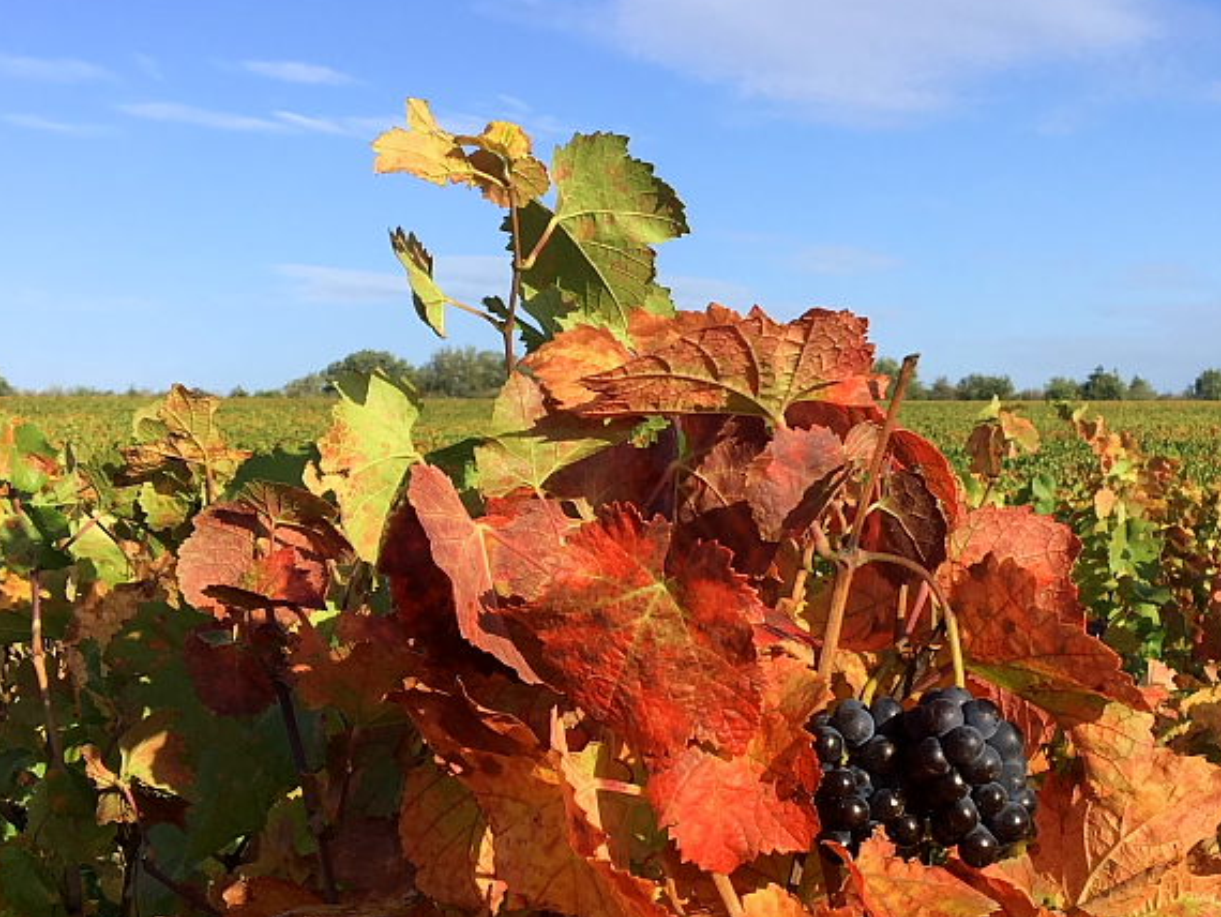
Question: How far from the camera would you say the vine leaf seen at [714, 367] is? Use a full sentence.
Answer: The depth at the vine leaf seen at [714, 367] is 564 mm.

Question: Estimate the real-world distance between the vine leaf seen at [714, 367] and the bunch of grapes seen at [924, 776]. Use a full sentence.
Answer: The segment joining the vine leaf seen at [714, 367] and the bunch of grapes seen at [924, 776] has a length of 148 mm.

Question: Report the point-to-point distance between the surface at [371, 770] and the surface at [1177, 780]. Use a full sentence.
Answer: Between the surface at [371, 770] and the surface at [1177, 780], the distance is 352 mm.

Question: I want to know how far the bunch of grapes is from the camera. Use a full sentence.
Answer: The camera sees the bunch of grapes at a depth of 566 mm.

